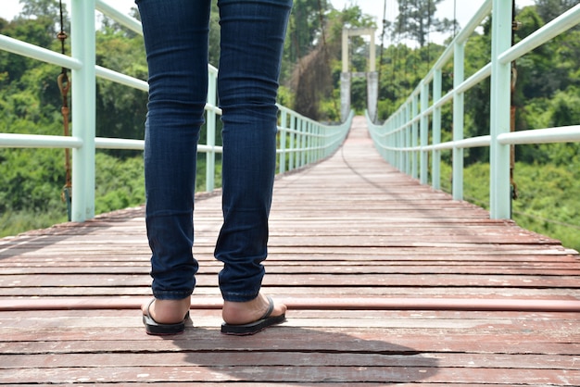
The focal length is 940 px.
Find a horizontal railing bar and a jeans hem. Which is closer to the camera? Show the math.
Horizontal railing bar: pixel (121, 79), depth: about 443.1 cm
Jeans hem: pixel (171, 294), depth: about 255.9 cm
Comparison: 255.9 < 443.1
Closer to the camera: jeans hem
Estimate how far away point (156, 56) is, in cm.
256.8
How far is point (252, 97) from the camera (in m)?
2.539
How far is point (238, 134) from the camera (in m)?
2.531
